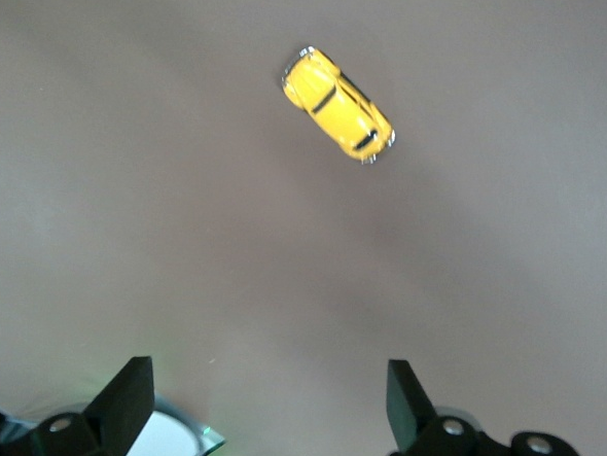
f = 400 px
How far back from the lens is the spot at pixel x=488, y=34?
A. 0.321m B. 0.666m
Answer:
A.
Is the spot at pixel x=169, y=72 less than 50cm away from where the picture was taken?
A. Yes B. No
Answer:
A.
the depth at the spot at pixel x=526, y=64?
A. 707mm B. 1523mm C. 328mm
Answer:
C.
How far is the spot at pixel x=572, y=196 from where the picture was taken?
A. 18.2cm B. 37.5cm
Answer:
B.
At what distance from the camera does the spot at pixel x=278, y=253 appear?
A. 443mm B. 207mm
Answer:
A.
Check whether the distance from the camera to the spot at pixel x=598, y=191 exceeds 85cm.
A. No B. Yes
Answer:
A.
